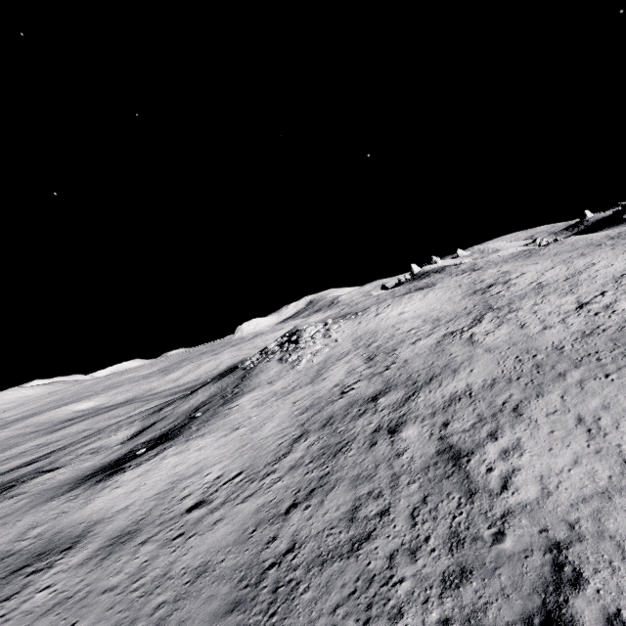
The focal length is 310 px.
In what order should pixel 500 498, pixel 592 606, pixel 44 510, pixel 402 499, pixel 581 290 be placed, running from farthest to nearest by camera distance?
pixel 581 290, pixel 44 510, pixel 402 499, pixel 500 498, pixel 592 606

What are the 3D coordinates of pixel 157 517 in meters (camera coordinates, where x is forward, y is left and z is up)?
(15.17, 7.51, -9.93)

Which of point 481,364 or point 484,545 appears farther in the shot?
point 481,364

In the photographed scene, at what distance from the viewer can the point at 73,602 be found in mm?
11375

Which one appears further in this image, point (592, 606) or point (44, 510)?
point (44, 510)

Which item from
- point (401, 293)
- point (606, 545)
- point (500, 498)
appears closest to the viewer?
point (606, 545)

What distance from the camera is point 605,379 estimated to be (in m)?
13.1

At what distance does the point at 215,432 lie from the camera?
23.0m

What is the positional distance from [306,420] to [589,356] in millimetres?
15225

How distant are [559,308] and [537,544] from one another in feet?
60.4

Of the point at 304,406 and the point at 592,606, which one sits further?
the point at 304,406

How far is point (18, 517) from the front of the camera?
64.7 ft

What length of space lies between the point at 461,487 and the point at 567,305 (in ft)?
57.5

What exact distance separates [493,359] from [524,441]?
7469mm

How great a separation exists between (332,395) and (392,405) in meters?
5.43

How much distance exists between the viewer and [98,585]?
11.8 metres

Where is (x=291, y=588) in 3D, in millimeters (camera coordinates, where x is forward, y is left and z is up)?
(9070, 609, -7979)

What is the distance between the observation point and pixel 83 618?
10.4 m

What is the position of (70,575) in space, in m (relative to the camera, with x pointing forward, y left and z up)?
(12.89, 9.97, -10.82)

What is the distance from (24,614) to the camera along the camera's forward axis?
11.5 meters

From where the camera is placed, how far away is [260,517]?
497 inches

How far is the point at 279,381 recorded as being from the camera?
29.5 metres

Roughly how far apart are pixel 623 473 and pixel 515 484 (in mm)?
2790
